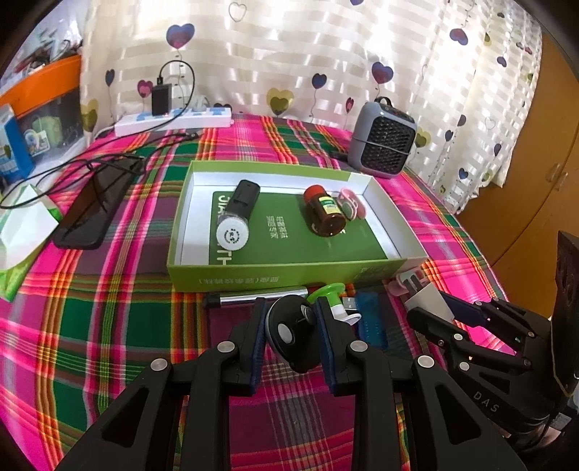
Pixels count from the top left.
The 3D distance between point [187, 324] and point [464, 291] comes to 12.8 inches.
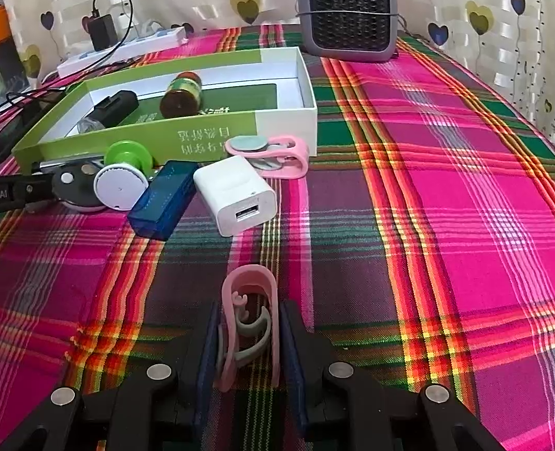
The 3D distance between point [314, 352] and point [1, 88] comes to 28.7 inches.
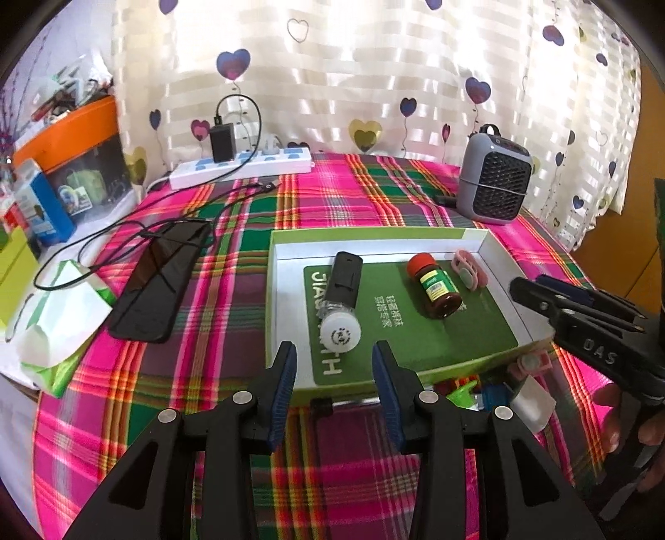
The 3D distance between point [275, 349] and point [514, 389] comes to 7.3 inches.
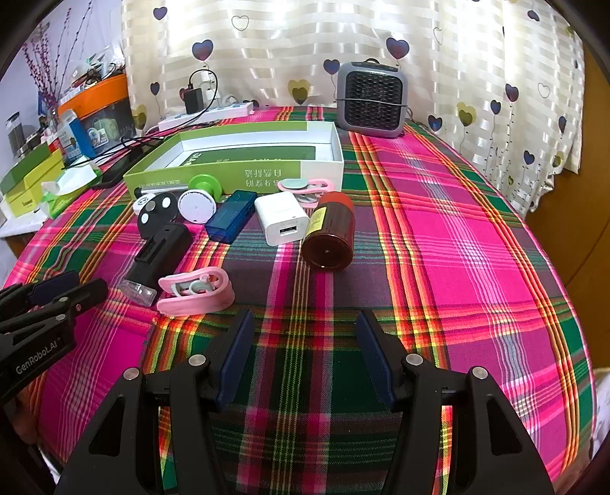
The 3D distance between point [347, 293] and point [243, 119] comes to 18.8 inches.
